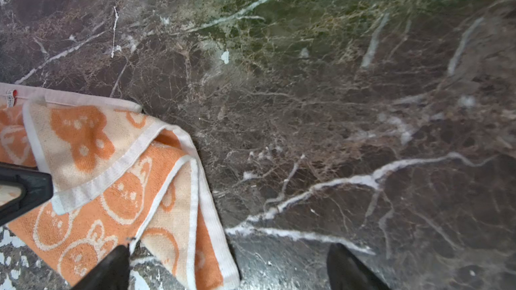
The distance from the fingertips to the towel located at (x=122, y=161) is 0.14 m.
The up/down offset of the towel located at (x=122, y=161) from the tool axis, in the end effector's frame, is 0.02 m down.
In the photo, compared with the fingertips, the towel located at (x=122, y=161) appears higher.
